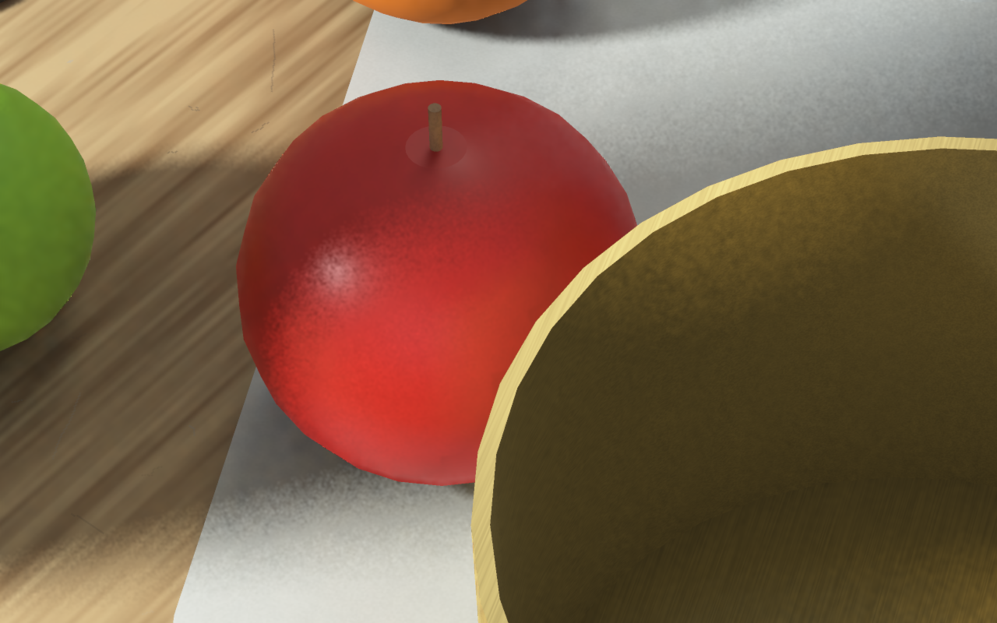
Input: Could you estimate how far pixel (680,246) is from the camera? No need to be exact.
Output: Approx. 0.45 m.
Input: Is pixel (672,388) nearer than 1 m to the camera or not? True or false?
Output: True.
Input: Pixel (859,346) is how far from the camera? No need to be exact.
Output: Approx. 0.49 m.
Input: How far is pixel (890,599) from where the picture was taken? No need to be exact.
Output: Approx. 0.50 m.
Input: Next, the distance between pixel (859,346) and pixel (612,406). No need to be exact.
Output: Approx. 0.06 m.
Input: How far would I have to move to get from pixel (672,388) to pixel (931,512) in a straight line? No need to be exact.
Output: Approx. 0.07 m.
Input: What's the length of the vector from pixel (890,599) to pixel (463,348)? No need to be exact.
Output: Approx. 0.10 m.
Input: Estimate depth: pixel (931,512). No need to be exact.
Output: Approx. 0.52 m.
